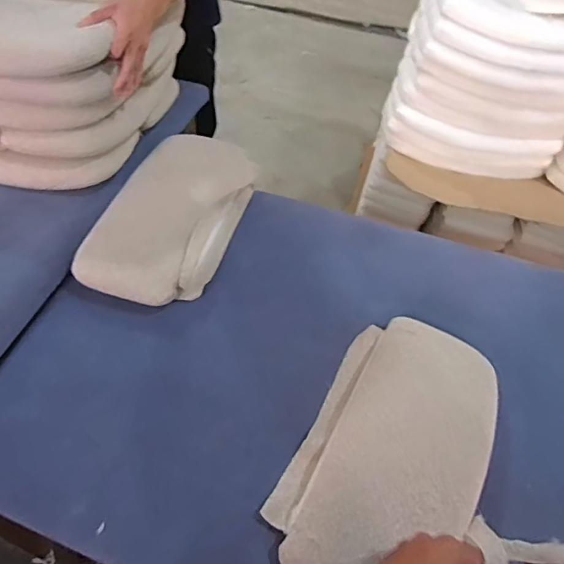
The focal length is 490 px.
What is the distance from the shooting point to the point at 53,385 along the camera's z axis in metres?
0.76

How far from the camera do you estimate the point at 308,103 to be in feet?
8.19

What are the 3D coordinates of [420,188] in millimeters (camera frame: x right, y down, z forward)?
(364, -245, 1286)

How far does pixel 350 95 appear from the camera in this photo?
2.47 metres

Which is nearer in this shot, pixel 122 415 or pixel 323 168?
pixel 122 415

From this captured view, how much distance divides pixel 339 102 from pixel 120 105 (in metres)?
1.75

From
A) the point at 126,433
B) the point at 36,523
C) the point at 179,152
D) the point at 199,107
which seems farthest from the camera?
the point at 199,107

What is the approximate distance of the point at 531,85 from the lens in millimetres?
1193

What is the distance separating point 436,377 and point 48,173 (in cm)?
80.5

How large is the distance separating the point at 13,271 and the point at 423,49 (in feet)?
3.37

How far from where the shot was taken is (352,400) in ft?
2.45

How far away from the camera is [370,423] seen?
0.71 m

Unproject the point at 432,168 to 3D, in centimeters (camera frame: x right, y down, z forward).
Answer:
(42.5, -32.1, 138.3)

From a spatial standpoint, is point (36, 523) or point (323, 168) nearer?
point (36, 523)

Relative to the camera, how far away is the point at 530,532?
72.6 centimetres

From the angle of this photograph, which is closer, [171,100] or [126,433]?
[126,433]

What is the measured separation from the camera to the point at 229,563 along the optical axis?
2.147 ft

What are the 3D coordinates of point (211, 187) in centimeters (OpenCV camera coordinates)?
(-14.6, -19.3, 100.7)

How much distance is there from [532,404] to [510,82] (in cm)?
80.0

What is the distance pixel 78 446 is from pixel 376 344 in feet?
1.61

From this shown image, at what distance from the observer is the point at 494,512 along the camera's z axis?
741 mm

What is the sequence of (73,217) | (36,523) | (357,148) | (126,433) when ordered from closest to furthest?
(36,523) → (126,433) → (73,217) → (357,148)

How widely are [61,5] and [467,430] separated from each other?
0.94 metres
